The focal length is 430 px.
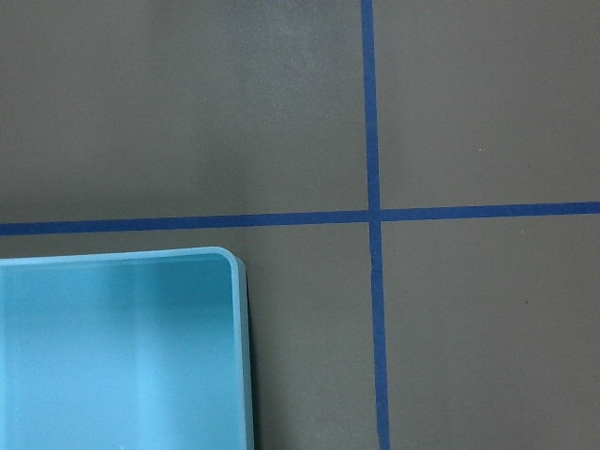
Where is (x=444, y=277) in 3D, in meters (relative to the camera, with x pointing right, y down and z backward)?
(0.125, 0.047, -0.373)

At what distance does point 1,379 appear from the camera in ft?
1.21

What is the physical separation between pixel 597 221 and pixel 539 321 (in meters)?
0.10

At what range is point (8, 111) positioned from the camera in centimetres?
38.0

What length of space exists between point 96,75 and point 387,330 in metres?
0.34

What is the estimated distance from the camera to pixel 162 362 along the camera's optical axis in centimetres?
36.9

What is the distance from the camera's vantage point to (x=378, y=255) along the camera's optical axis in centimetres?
37.4

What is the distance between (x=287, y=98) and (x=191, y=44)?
9.8cm

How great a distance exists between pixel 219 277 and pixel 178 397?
0.352 ft

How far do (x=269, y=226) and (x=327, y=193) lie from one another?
0.06 meters

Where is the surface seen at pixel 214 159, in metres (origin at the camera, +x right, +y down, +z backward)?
(-0.075, -0.056, -0.378)

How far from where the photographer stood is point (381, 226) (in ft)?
1.23

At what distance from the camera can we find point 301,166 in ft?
1.24

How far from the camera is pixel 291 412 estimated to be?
0.37 metres

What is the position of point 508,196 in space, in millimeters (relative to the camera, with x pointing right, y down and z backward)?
(181, -23, -375)

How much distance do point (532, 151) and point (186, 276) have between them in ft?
1.05

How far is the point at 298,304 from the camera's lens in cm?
37.3

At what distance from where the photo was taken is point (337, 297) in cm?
37.3
